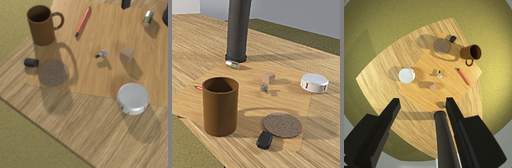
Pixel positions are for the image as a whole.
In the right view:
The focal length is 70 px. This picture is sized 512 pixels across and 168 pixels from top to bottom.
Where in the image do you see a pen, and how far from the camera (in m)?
[463,76], 0.393 m

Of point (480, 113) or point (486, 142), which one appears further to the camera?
point (480, 113)

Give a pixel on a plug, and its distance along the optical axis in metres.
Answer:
[452,39], 0.326 metres

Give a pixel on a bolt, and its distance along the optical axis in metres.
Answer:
[439,74], 0.382 metres

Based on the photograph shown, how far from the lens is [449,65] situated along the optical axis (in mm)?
384

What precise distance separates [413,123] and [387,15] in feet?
5.718

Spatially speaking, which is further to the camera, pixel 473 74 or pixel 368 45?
pixel 368 45

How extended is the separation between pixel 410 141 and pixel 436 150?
1.341 ft

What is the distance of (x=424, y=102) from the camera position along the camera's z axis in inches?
17.72

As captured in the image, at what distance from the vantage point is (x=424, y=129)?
533 millimetres

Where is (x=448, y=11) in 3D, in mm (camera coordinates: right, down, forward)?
(350, -1268, 815)

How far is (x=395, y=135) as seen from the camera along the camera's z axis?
168.7 centimetres

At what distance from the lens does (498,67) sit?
110.9 centimetres

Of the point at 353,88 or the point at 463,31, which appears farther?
the point at 353,88

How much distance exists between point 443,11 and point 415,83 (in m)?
1.360

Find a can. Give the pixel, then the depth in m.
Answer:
(406, 75), 0.363 m

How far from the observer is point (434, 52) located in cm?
36.3

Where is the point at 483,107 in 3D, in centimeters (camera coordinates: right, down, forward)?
(139.2, 58.9, 141.0)

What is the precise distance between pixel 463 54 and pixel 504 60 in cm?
190.7

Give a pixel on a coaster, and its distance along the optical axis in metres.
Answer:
[441, 46], 0.349 metres

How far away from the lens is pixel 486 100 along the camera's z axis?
134.9 centimetres

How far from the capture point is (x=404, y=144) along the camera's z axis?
187.3 centimetres

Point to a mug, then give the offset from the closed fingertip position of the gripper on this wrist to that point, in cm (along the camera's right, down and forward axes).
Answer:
(473, 53), offset (25.5, -19.4, 22.5)
